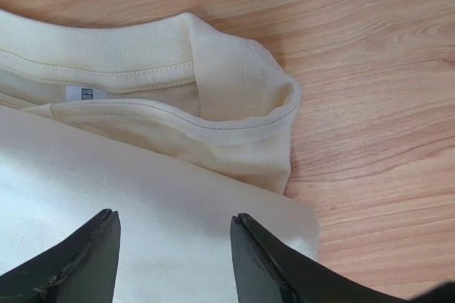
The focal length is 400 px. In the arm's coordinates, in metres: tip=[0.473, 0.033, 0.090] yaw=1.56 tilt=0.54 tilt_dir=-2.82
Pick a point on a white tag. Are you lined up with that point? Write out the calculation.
White tag: at (78, 92)
Going straight down, the gripper lands at: (186, 188)
Offset right in the image ≈ -0.066 m
Offset up in the image ≈ 0.033 m
Image right, in the arm's axes = (cos(yaw), sin(yaw)) = (cos(1.56), sin(1.56)) = (0.011, 1.000)
Image up, in the arm's axes = (-sin(yaw), cos(yaw)) = (-1.000, 0.011)
Move = offset right · image right + offset up · image up = -0.066 · (0.011, 1.000) + 0.033 · (-1.000, 0.011) = (-0.034, -0.066) m
New position = tip + move = (0.473, 0.033) + (-0.034, -0.066) = (0.439, -0.033) m
Length of the move = √((-0.034)² + (-0.066)²) = 0.074 m
Lined up (within 0.02 m)? 0.074 ≥ 0.02, so no
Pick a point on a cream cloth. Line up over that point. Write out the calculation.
Cream cloth: at (20, 158)
Going straight down, the gripper lands at: (186, 188)
Offset right in the image ≈ -0.076 m
Offset up in the image ≈ 0.011 m
Image right, in the arm's axes = (cos(yaw), sin(yaw)) = (cos(1.56), sin(1.56)) = (0.011, 1.000)
Image up, in the arm's axes = (-sin(yaw), cos(yaw)) = (-1.000, 0.011)
Move = offset right · image right + offset up · image up = -0.076 · (0.011, 1.000) + 0.011 · (-1.000, 0.011) = (-0.012, -0.076) m
New position = tip + move = (0.473, 0.033) + (-0.012, -0.076) = (0.461, -0.043) m
Length of the move = √((-0.012)² + (-0.076)²) = 0.077 m
Lined up before the move (within 0.02 m)? 0.077 ≥ 0.02, so no
